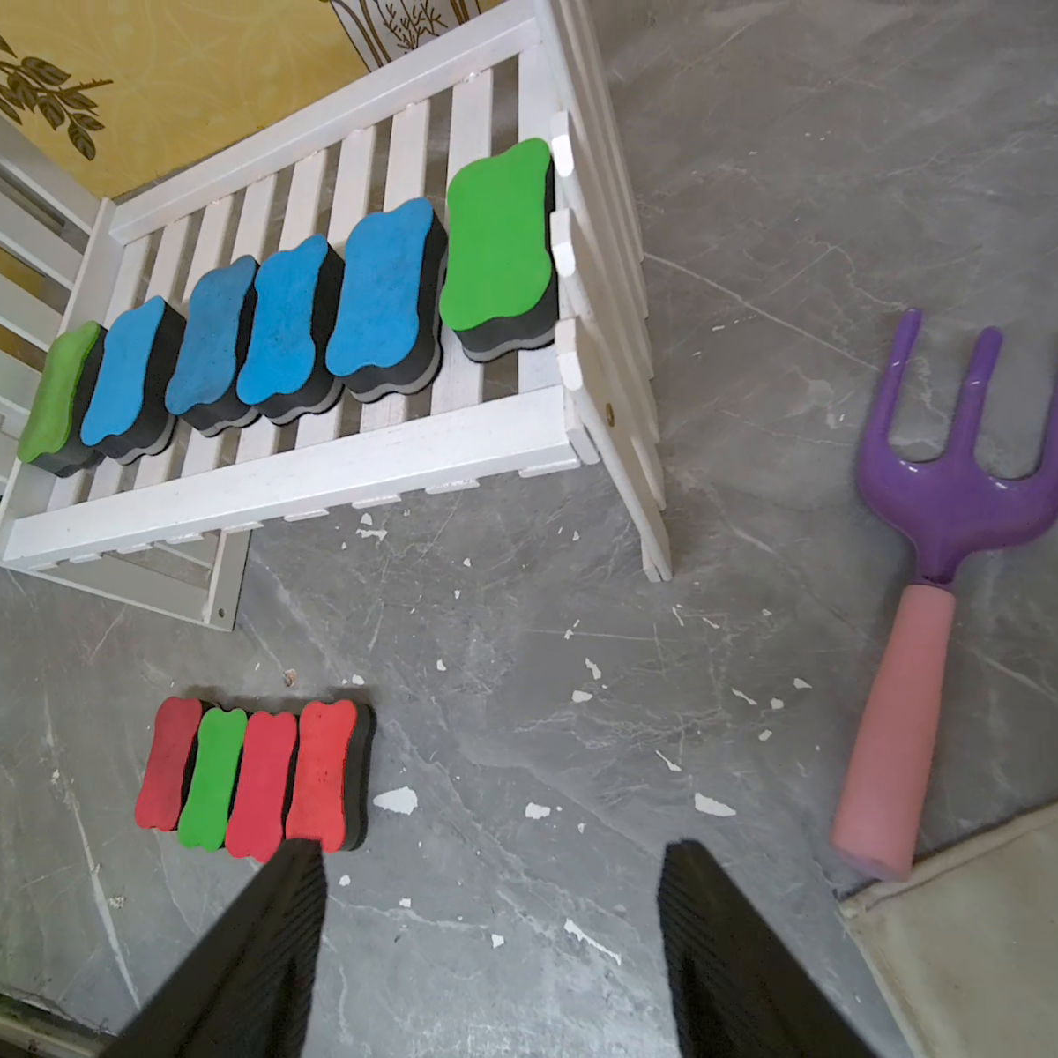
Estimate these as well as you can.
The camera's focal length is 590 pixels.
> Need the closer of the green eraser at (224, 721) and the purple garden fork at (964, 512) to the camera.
Going with the purple garden fork.
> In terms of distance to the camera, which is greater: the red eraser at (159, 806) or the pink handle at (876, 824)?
The red eraser is further away.
